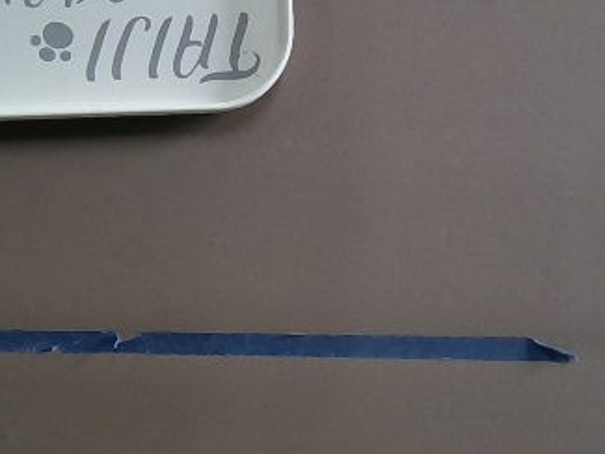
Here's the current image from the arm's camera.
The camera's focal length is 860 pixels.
measured depth of pixel <127, 64> (m) ... 0.388
pixel <403, 36> ↔ pixel <425, 360> distance (m) ... 0.144
pixel <496, 47> depth (from camera) (m) ... 0.394
pixel <425, 360> depth from viewpoint (m) ... 0.376
pixel <403, 36> camera distance (m) ... 0.394
pixel <464, 386> distance from lens (m) ... 0.375
pixel <451, 255> camera distance (m) ... 0.382
pixel <94, 216> distance to camera (m) ... 0.380
